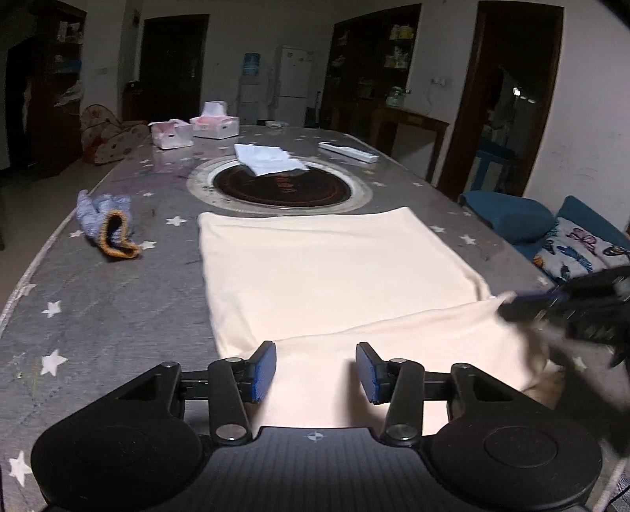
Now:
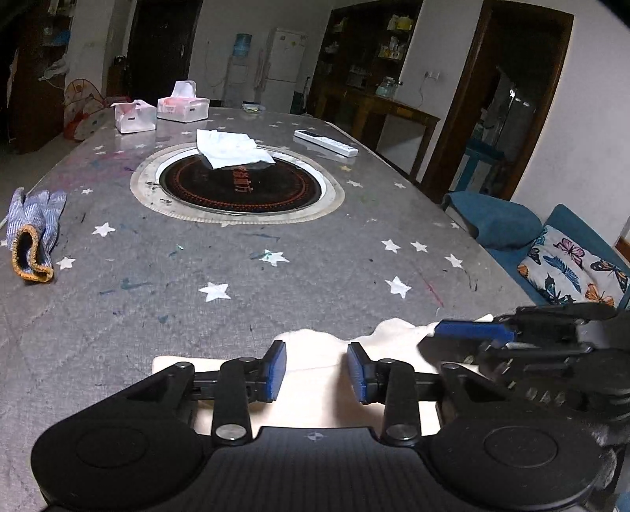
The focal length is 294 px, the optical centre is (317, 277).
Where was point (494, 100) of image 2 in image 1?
[500, 100]
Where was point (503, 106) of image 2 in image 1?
[509, 106]
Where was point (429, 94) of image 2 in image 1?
[437, 100]
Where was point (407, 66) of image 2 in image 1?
[413, 74]
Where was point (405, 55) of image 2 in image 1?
[410, 63]
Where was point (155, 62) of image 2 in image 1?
[168, 85]
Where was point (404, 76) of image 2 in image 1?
[411, 84]
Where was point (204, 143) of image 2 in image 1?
[243, 155]
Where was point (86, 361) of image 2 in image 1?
[185, 308]
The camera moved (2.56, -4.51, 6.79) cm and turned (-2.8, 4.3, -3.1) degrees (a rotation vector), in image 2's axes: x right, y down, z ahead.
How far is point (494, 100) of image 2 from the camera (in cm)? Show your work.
Match in image 1: (500, 100)
Lens distortion: too large to triangulate
Depth by eye ≈ 261.0 cm
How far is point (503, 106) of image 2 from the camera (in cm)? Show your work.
Match in image 1: (509, 106)
Lens distortion: too large to triangulate
Depth by eye ≈ 268.6 cm
